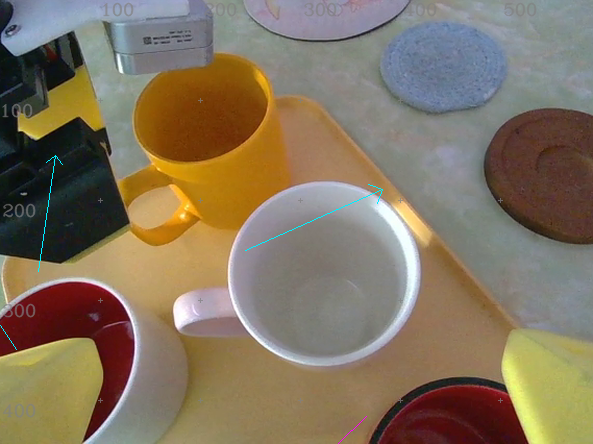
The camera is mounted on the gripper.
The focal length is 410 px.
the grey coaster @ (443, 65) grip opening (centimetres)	10.6
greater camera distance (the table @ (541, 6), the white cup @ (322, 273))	table
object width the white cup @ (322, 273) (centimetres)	8.0
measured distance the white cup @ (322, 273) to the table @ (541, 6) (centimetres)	34.0
